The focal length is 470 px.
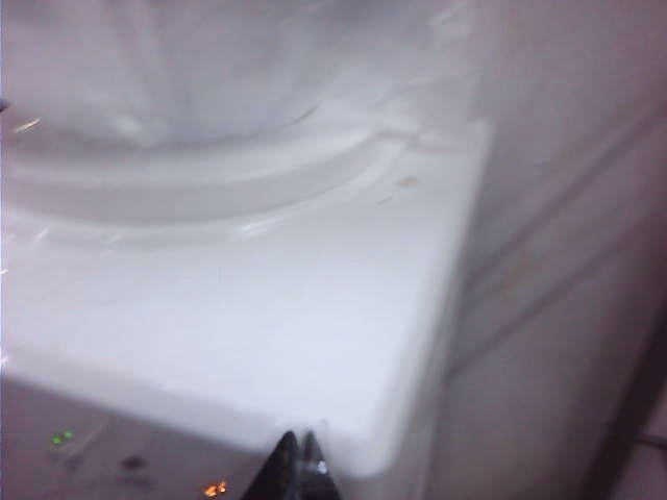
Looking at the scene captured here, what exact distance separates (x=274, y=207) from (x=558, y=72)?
0.23 m

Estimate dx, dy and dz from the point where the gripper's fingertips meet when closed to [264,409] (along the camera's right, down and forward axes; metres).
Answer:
(-0.009, 0.001, 0.016)

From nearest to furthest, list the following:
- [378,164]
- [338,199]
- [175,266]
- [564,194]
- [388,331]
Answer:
1. [388,331]
2. [175,266]
3. [338,199]
4. [378,164]
5. [564,194]

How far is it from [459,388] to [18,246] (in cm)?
41.4

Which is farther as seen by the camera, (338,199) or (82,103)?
(338,199)

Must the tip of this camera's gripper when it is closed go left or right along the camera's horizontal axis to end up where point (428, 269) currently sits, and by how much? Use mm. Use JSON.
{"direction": "right", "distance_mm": 39}

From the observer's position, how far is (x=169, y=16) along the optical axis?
0.13 m

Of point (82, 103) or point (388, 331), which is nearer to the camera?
point (388, 331)

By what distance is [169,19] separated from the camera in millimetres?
133

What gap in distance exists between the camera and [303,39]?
0.499 ft

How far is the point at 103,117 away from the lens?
0.556 feet

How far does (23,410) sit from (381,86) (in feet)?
0.56

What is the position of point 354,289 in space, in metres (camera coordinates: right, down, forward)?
(0.005, 0.013, 0.149)

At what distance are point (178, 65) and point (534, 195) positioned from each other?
292 millimetres

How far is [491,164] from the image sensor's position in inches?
14.17

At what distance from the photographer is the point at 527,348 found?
0.43 metres

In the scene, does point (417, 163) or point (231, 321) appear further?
point (417, 163)

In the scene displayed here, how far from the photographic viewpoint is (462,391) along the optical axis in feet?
1.57

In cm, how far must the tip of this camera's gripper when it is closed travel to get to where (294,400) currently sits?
1.7

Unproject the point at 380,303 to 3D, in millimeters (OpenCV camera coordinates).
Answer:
(13, 17, 143)

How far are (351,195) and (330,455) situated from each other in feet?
0.40

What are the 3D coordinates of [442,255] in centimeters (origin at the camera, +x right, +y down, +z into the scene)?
(3.6, 0.3, 16.7)

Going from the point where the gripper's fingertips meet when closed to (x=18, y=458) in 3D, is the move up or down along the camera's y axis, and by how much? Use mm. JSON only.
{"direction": "down", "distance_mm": 29}

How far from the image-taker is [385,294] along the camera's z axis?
5.79 inches

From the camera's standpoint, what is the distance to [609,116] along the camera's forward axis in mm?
318

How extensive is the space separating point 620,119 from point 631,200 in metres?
0.06

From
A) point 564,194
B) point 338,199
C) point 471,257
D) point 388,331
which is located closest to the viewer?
point 388,331
